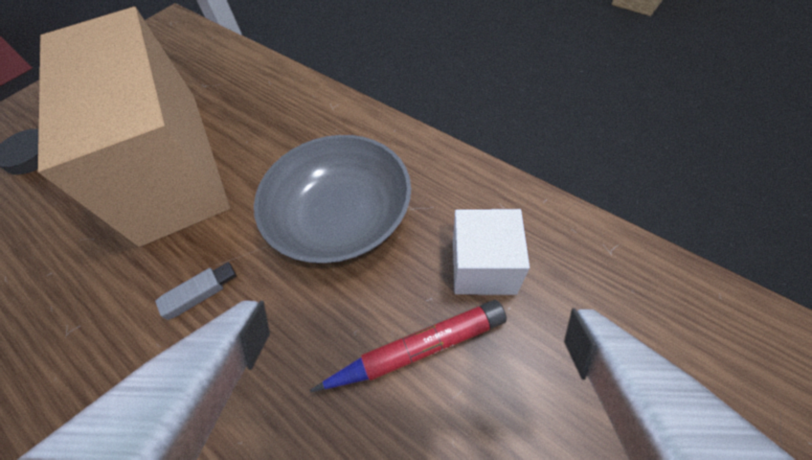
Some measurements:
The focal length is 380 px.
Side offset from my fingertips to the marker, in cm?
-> Right: 0.2 cm.
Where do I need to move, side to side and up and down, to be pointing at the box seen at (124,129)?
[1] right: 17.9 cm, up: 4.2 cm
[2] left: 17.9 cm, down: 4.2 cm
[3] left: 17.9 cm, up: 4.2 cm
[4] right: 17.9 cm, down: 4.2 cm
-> [3]
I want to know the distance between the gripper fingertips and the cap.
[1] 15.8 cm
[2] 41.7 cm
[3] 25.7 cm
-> [2]
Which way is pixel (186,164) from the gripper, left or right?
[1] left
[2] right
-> [1]
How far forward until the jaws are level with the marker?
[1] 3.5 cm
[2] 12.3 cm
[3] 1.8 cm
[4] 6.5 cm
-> [4]
